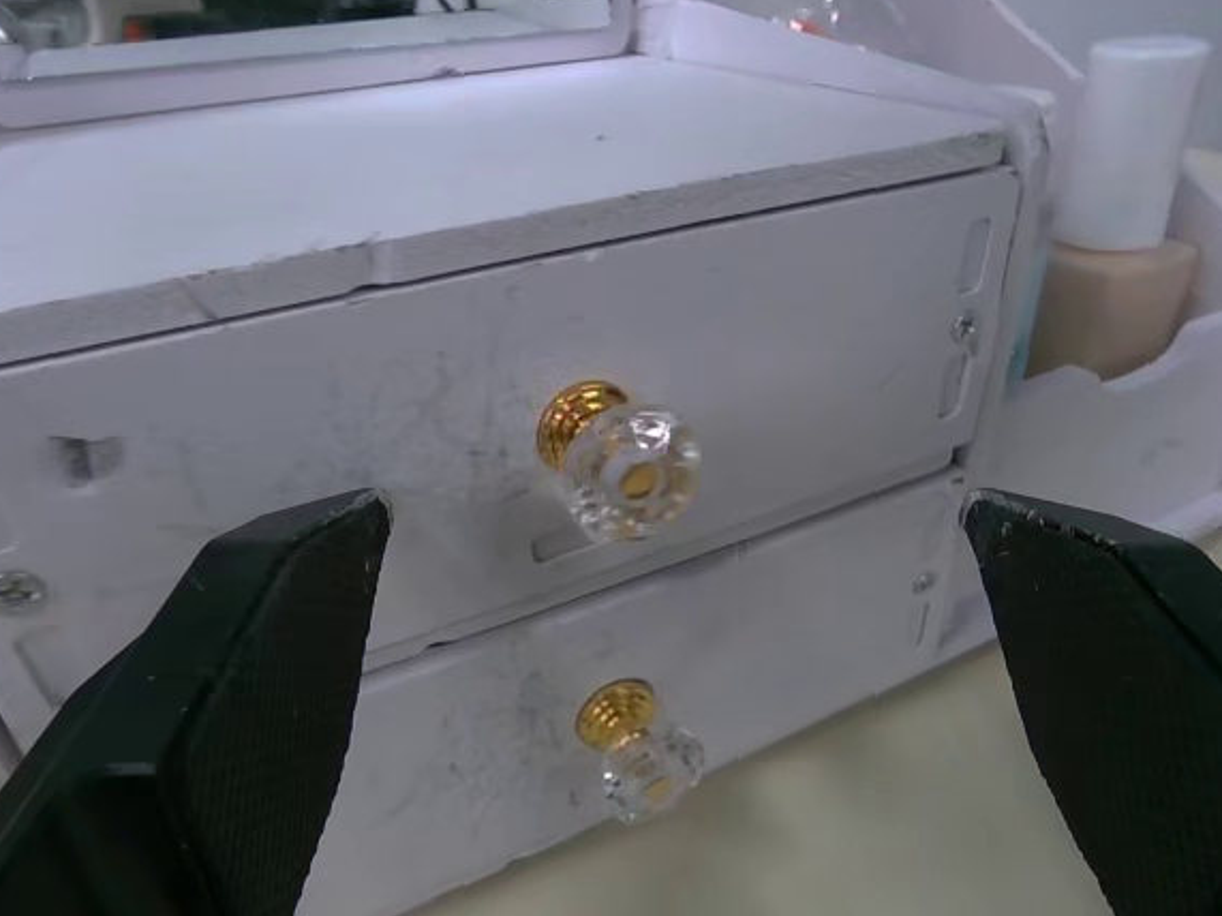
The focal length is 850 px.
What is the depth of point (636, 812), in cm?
14.7
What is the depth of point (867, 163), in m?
0.11
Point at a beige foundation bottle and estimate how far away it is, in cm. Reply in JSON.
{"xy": [1118, 283], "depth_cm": 19.8}
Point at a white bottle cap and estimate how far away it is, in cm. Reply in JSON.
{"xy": [1141, 90], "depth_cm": 20.2}
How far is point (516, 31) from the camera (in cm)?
20.8
